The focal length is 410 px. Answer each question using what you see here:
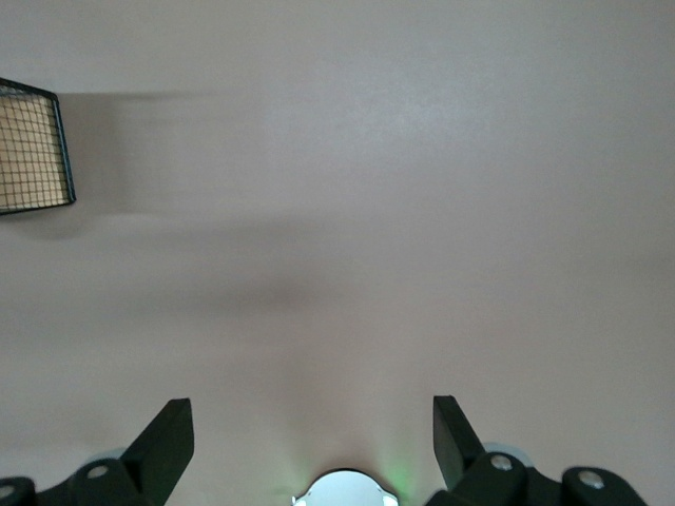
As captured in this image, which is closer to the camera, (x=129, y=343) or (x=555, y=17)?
(x=555, y=17)

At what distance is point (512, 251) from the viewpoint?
63.8cm

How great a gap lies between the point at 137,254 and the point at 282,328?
25.3 cm

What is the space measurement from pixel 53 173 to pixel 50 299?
20.7cm

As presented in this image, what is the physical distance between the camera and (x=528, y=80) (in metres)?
0.579

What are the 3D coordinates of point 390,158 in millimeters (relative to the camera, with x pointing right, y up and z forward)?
(75, 142, 603)

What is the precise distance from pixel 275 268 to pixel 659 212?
1.975 ft

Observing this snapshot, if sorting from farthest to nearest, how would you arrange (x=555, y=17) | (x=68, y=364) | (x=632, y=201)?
(x=68, y=364)
(x=632, y=201)
(x=555, y=17)

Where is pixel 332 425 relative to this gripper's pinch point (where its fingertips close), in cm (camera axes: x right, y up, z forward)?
(-0.2, -23.7, 54.4)

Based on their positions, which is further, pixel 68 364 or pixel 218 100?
pixel 68 364

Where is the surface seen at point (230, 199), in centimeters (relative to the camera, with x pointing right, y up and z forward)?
(-16.5, 8.3, 61.4)

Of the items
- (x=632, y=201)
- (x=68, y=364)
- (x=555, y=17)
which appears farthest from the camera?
(x=68, y=364)

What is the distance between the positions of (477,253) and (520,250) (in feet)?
0.224

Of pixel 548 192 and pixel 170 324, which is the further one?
pixel 170 324

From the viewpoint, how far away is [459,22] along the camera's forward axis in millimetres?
560

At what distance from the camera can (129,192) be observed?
0.609 metres

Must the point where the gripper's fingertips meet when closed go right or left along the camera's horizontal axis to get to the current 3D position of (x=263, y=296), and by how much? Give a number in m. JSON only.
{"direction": "left", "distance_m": 0.112}

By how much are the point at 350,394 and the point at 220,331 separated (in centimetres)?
24.2

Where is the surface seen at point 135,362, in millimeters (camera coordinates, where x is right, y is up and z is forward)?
(-340, -179, 674)

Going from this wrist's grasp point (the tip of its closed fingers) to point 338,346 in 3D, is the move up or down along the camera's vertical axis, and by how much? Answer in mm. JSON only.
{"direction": "down", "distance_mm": 91}

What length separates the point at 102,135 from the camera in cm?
58.9

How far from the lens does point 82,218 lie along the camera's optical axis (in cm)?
61.7

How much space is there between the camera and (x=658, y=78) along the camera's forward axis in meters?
0.579

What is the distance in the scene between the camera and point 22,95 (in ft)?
1.817

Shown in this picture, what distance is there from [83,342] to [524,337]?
727mm

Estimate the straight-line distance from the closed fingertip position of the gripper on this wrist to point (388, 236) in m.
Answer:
0.482

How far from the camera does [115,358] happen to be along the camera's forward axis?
0.672 m
